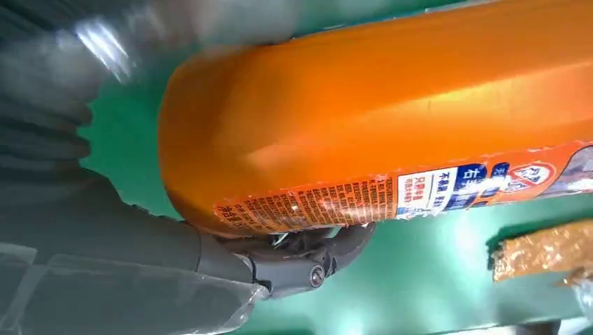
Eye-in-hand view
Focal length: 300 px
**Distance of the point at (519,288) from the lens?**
approx. 43.1 cm

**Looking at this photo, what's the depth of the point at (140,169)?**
approx. 18.8 cm

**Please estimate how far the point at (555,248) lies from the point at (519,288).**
approx. 14.3 cm

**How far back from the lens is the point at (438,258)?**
approx. 33.3 cm

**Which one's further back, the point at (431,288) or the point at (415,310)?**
the point at (415,310)

